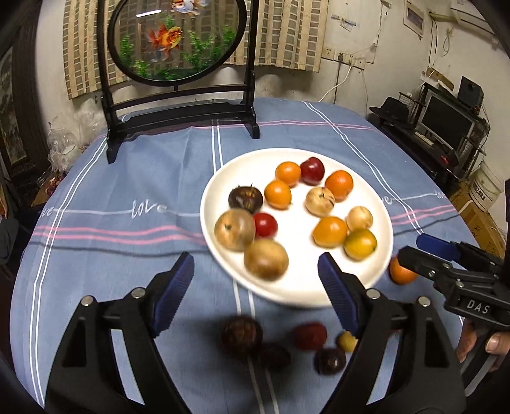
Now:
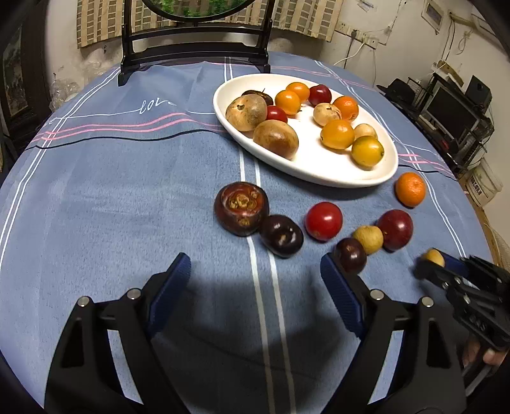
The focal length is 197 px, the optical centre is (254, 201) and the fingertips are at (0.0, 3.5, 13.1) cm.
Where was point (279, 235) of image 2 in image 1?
[272, 359]
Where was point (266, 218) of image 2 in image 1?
[260, 346]
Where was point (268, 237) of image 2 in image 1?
[261, 361]
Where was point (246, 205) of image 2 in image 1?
[242, 337]
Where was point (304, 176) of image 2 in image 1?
[293, 305]
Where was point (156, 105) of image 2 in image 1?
[146, 211]
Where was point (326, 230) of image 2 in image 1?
[312, 346]
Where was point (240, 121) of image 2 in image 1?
[229, 243]
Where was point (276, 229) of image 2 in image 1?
[267, 357]
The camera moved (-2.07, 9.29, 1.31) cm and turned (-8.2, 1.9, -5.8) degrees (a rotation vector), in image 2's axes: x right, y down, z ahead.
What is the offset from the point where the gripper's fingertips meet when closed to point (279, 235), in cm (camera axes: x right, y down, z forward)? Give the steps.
In image 1: (272, 359)
Lens distortion: too large to triangulate
Depth ≈ 12.7 cm
Right of the camera = (x − centre x) × depth ÷ focal length = (279 − 254) × 12.7 ÷ 197 = 1.6 cm
Down from the camera = (y − centre y) × depth ÷ focal length = (235 − 201) × 12.7 ÷ 197 = 2.2 cm
From the fingertips = (right, down, depth) − fingertips = (1.6, 2.2, 12.7) − (0.0, 3.5, 13.1) = (1.6, -1.3, -0.4) cm
Between the fingers? maybe
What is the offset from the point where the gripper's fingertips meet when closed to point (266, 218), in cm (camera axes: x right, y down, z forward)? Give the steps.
In image 1: (260, 346)
Lens distortion: too large to triangulate
Depth ≈ 13.5 cm
Right of the camera = (x − centre x) × depth ÷ focal length = (266 − 254) × 13.5 ÷ 197 = 0.8 cm
Down from the camera = (y − centre y) × depth ÷ focal length = (218 − 201) × 13.5 ÷ 197 = 1.2 cm
From the fingertips = (right, down, depth) − fingertips = (0.8, 1.2, 13.5) − (0.0, 3.5, 13.1) = (0.8, -2.3, 0.4) cm
Between the fingers? no
